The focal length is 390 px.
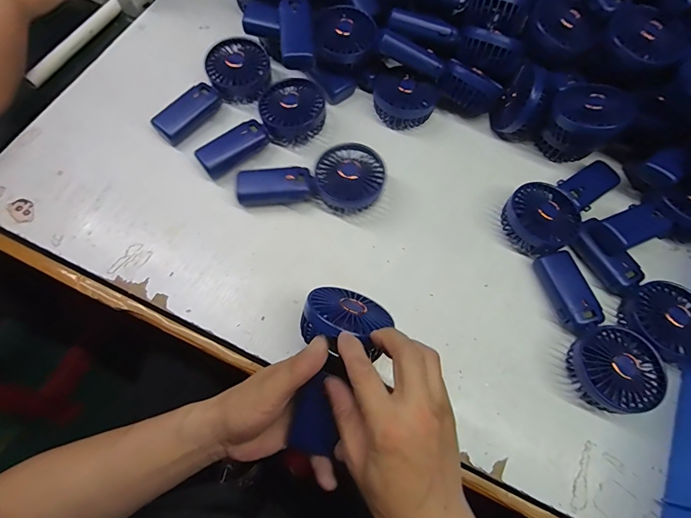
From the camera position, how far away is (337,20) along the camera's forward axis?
1.723 feet

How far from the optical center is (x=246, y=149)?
1.621 feet

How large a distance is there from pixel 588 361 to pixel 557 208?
6.95 inches

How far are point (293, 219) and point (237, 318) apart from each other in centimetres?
13.9

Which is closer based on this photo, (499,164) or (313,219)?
(313,219)

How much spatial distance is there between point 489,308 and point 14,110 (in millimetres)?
698

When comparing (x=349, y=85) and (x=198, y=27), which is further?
(x=198, y=27)

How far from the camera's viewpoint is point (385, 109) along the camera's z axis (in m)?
0.53

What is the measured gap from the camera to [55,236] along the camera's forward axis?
464 millimetres

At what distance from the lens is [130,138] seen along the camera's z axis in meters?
0.52

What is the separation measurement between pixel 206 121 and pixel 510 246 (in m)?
0.45

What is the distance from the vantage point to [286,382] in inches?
11.16

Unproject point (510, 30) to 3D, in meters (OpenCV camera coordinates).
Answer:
(0.228, -0.316, 0.533)

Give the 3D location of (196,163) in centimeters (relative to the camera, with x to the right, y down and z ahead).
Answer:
(-20.0, -12.8, 51.7)

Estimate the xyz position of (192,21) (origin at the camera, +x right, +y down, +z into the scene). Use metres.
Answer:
(-0.247, -0.383, 0.620)

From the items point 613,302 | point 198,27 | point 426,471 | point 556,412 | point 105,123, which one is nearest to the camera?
point 426,471

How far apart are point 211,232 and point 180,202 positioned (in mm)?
63

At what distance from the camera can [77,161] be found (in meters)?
0.51

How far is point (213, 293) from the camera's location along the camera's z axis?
1.468ft

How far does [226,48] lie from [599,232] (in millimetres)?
547

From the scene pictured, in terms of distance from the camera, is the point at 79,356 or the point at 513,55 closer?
the point at 513,55

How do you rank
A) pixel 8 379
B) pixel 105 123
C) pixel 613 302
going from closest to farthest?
pixel 613 302
pixel 105 123
pixel 8 379

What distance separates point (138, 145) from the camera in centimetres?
51.8
